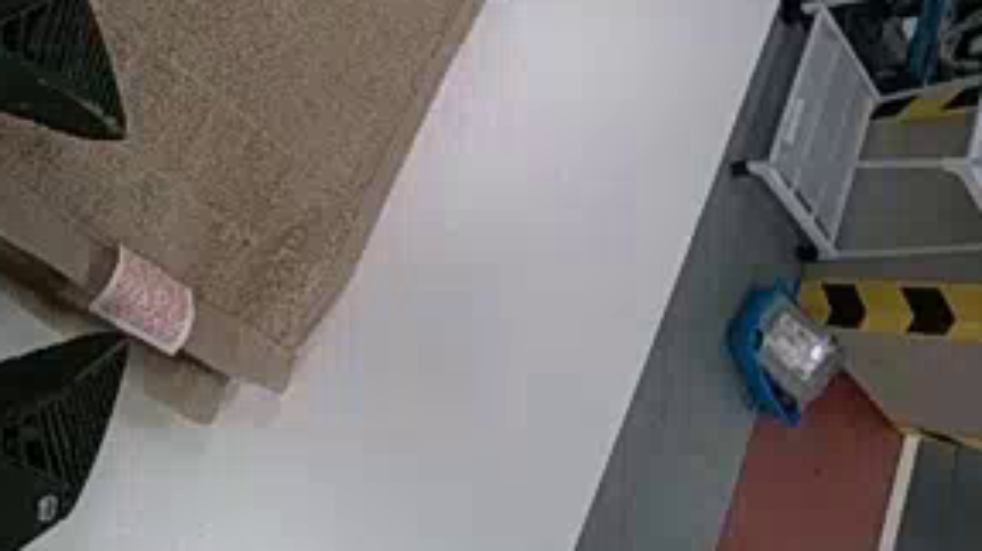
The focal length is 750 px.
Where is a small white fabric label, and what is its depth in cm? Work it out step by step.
Position in the image: (148, 302)
Edges: (110, 281), (189, 324)
Span in the image = sqrt((189 - 110)^2 + (324 - 281)^2) = 90 px
True span: about 2.5 cm
Depth = focal length * true span / span in the image = 750 * 2.5 / 90 = 20.8 cm
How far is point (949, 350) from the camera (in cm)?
179.2
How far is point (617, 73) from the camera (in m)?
0.347
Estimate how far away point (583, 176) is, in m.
0.332
